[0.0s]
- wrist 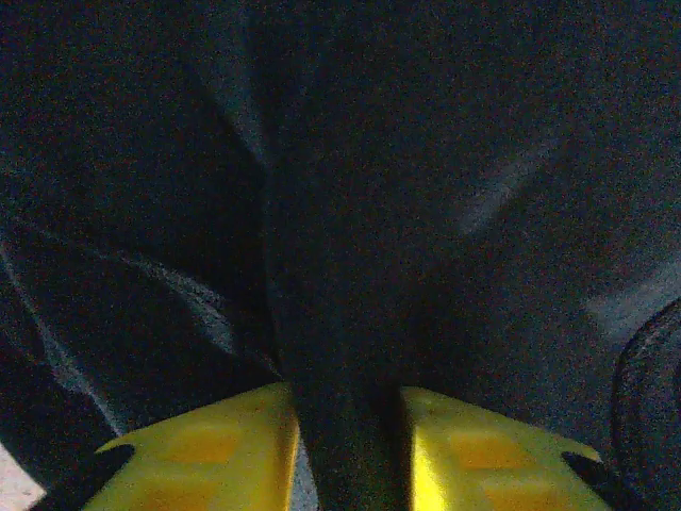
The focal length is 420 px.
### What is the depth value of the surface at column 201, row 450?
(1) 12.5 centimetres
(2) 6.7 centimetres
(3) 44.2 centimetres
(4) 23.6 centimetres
2

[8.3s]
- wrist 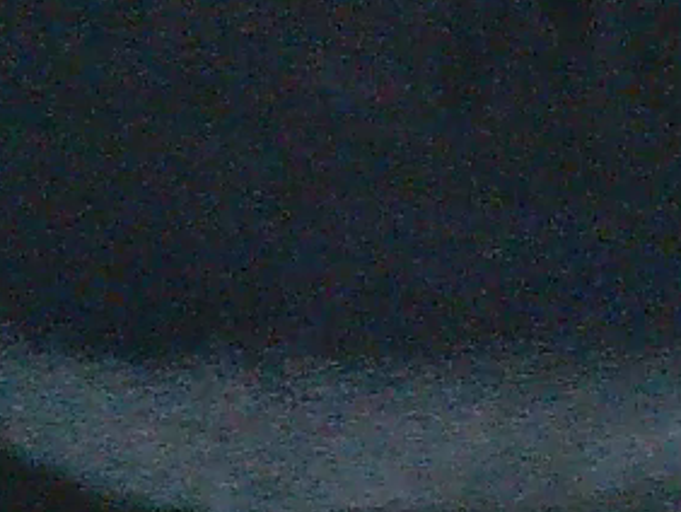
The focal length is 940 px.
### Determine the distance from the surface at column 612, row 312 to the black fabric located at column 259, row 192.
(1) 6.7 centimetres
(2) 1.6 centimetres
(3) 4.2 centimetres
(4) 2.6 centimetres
1

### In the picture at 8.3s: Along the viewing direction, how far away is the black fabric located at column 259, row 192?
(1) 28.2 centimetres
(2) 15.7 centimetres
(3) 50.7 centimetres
2

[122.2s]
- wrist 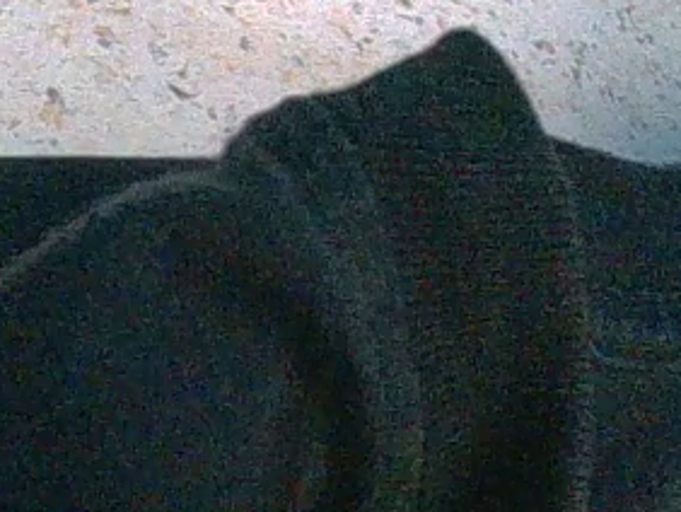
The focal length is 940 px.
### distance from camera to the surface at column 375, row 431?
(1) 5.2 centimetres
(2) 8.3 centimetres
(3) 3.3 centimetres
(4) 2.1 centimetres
2

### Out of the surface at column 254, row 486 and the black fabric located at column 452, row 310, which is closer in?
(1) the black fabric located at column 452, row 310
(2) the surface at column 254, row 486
2

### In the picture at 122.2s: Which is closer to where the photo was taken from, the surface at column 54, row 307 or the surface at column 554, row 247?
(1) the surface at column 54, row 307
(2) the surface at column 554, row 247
1

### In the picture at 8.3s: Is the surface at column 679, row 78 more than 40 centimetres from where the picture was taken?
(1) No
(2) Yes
1

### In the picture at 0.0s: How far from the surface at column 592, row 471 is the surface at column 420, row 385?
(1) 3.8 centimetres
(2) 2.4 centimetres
1

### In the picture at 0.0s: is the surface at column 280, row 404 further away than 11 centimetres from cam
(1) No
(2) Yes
1

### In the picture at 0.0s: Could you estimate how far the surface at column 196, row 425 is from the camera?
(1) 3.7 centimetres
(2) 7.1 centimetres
2

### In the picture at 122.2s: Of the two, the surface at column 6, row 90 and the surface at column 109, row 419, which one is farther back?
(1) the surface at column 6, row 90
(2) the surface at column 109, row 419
1

